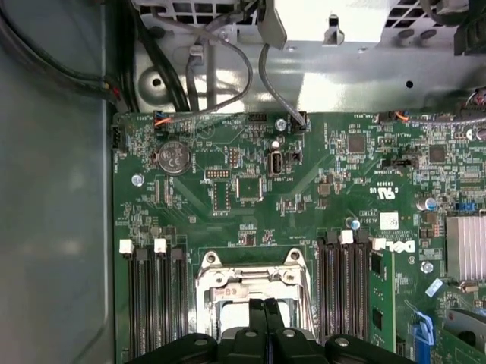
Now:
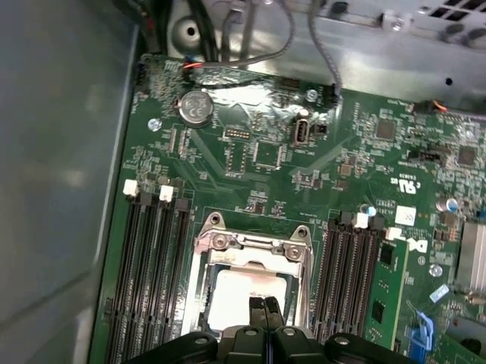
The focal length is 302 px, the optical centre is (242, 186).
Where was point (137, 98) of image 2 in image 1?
[117, 157]
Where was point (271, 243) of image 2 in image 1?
[267, 271]
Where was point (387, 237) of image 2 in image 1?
[374, 248]
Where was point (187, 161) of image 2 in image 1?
[174, 209]
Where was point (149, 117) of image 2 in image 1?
[132, 173]
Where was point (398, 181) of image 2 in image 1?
[376, 190]
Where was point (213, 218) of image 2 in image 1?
[208, 257]
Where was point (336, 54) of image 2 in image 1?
[298, 79]
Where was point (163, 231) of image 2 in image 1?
[164, 278]
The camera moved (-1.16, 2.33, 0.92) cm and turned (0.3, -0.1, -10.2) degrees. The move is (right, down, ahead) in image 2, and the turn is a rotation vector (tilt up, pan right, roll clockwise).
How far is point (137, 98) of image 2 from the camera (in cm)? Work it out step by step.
Same point in image 1: (117, 157)
Lens distortion: small
Corrected for the turn = (117, 157) rotated by (-0.3, 0.1, 10.2) degrees = (125, 137)
Parallax in y = 137 − 98 = 39 px
Pixels from centre = 137 − 186 = -49 px
Depth = (focal length × move down − pixels from centre × move ahead) / parallax = (302 × 2.33 − (-49) × 0.92) / 39 = (703.66 − (-45.08)) / 39 = 748.74 / 39 = 19.2 cm
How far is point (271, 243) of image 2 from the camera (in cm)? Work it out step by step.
Same point in image 1: (267, 271)
Lens distortion: small
Corrected for the turn = (267, 271) rotated by (-0.3, 0.1, 10.2) degrees = (252, 276)
Parallax in y = 276 − 243 = 33 px
Pixels from centre = 276 − 186 = 90 px
Depth = (focal length × move down − pixels from centre × move ahead) / parallax = (302 × 2.33 − 90 × 0.92) / 33 = (703.66 − 82.8) / 33 = 620.86 / 33 = 18.8 cm
